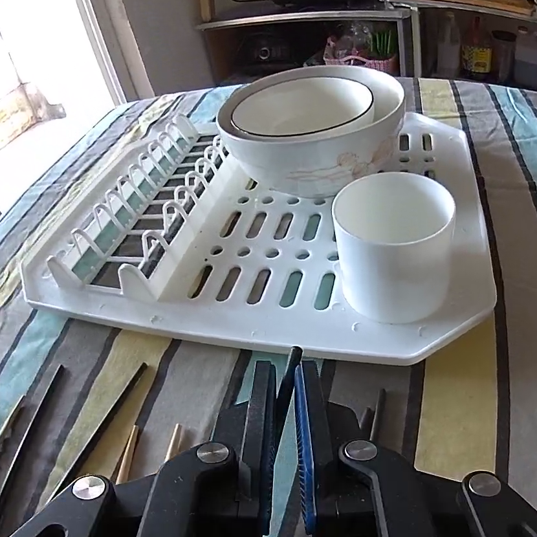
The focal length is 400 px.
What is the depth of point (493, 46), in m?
1.09
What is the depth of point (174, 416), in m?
0.22
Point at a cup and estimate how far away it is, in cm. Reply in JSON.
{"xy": [394, 254], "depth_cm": 18.7}
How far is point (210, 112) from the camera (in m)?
0.51
